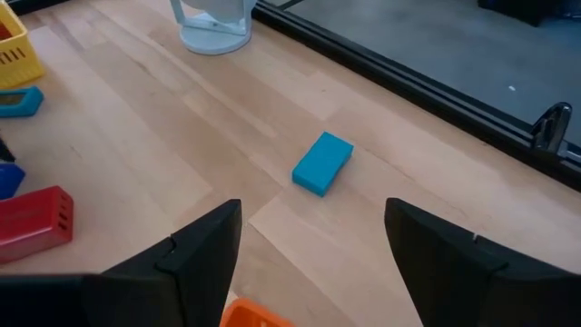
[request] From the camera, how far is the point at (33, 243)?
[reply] About 23.3 cm
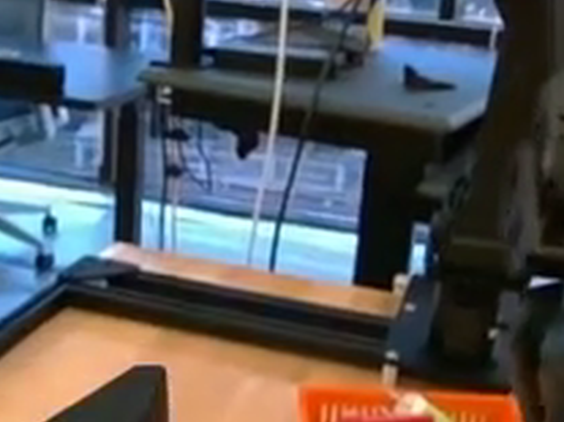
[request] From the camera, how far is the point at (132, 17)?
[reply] About 357.1 cm
